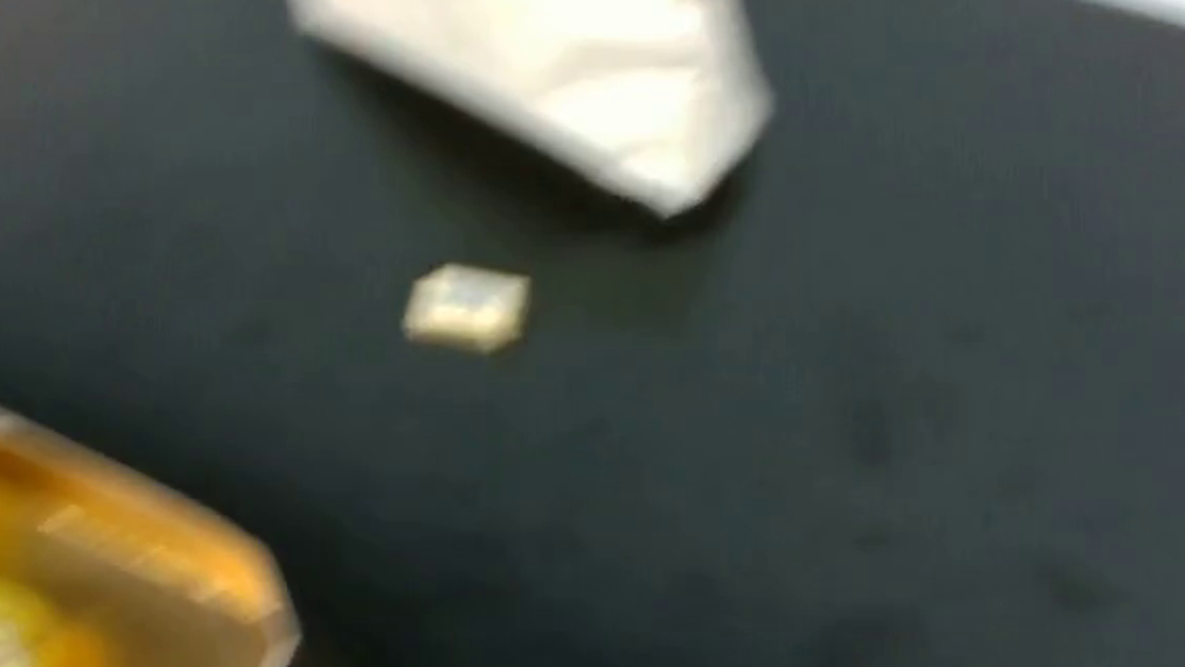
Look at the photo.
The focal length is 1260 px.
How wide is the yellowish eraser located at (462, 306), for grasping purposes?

4.5cm

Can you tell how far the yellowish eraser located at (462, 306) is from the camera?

47.9cm

